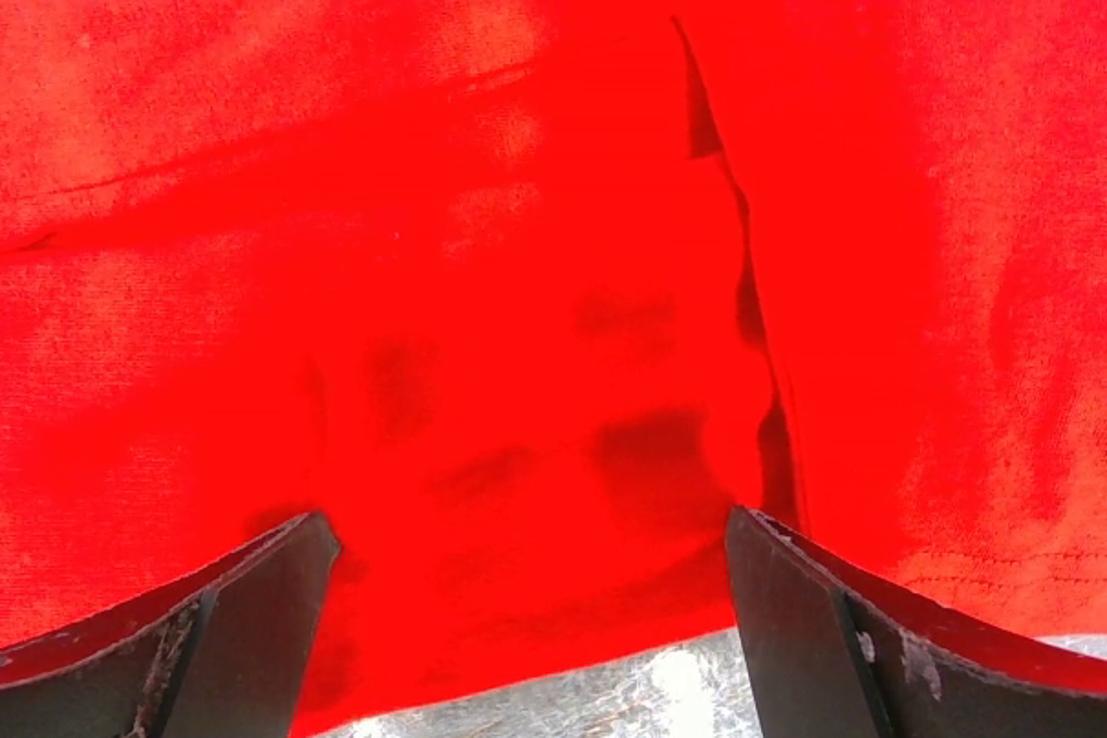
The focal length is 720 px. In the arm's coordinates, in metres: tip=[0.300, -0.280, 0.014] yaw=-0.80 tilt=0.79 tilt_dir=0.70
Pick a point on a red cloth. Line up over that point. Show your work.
Red cloth: pixel (394, 266)
Going straight down, the gripper lands at: (523, 532)
Error right in the picture ~ -0.025 m
Error up in the picture ~ 0.053 m
Picture right, in the arm's axes = (cos(yaw), sin(yaw)) = (cos(-0.80), sin(-0.80)) = (0.697, -0.717)
Picture up, in the arm's axes = (-sin(yaw), cos(yaw)) = (0.717, 0.697)
Move = error right * picture right + error up * picture up = -0.025 * (0.697, -0.717) + 0.053 * (0.717, 0.697) = (0.021, 0.055) m
Goal = tip + move = (0.300, -0.280) + (0.021, 0.055) = (0.321, -0.225) m
Length of the move = sqrt(0.021**2 + 0.055**2) = 0.059 m
Already lined up (within 0.02 m)? 0.059 >= 0.02, so no
